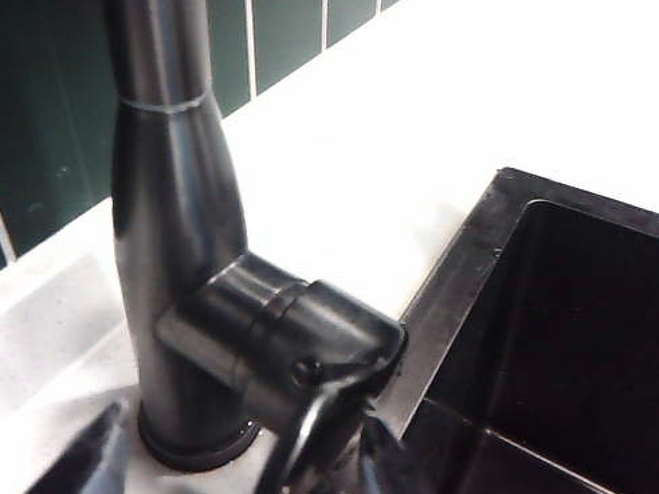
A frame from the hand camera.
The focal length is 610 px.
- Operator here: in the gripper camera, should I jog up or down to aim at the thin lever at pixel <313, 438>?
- Go down to aim at the thin lever at pixel <313, 438>.
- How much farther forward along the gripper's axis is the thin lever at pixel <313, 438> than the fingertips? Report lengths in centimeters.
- Around 3.3 cm forward.
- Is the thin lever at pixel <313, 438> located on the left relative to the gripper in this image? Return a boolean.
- False
